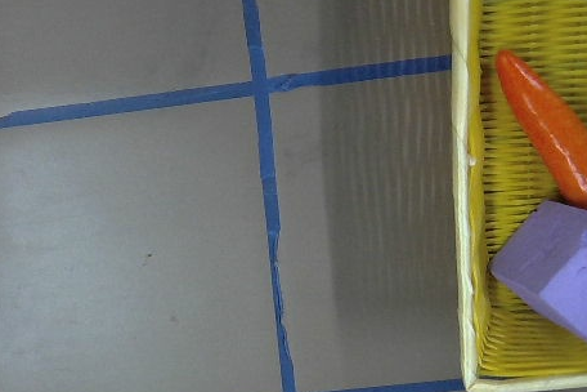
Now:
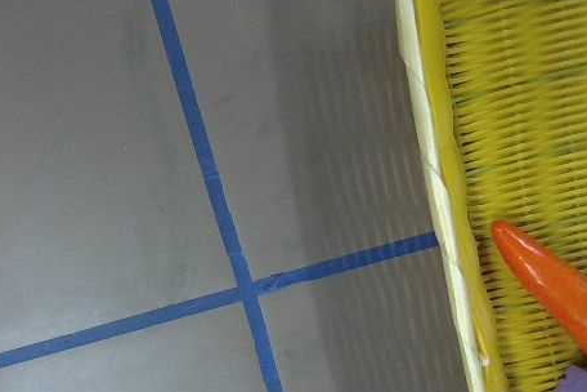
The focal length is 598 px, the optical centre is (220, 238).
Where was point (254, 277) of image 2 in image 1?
[269, 74]
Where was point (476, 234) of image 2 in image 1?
[483, 62]
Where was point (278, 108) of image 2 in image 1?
out of view
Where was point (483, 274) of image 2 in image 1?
[481, 103]
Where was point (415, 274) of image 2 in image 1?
[417, 95]
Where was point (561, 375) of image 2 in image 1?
[533, 209]
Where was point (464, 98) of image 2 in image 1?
out of view
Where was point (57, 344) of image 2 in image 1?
[73, 111]
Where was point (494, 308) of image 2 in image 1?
[486, 137]
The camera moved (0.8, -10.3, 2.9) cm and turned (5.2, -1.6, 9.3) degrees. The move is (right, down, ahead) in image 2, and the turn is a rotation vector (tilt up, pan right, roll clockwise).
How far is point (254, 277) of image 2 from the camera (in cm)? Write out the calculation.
Match in image 1: (269, 74)
Lens distortion: small
With the camera's turn undone = (269, 74) rotated by (-5.2, 1.6, -9.3) degrees = (262, 124)
Disparity in y = 124 - 277 = -153 px
Pixels from centre = 124 - 238 = -114 px
Depth = (focal length * move down - pixels from centre * move ahead) / disparity = (598 * (-10.3) - (-114) * 2.9) / (-153) = (-6159.4 - (-330.6)) / (-153) = -5828.8 / (-153) = 38.1 cm
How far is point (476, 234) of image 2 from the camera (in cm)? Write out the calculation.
Match in image 1: (483, 62)
Lens distortion: small
With the camera's turn undone = (483, 62) rotated by (-5.2, 1.6, -9.3) degrees = (469, 77)
Disparity in y = 77 - 234 = -157 px
Pixels from centre = 77 - 238 = -161 px
Depth = (focal length * move down - pixels from centre * move ahead) / disparity = (598 * (-10.3) - (-161) * 2.9) / (-157) = (-6159.4 - (-466.9)) / (-157) = -5692.5 / (-157) = 36.3 cm
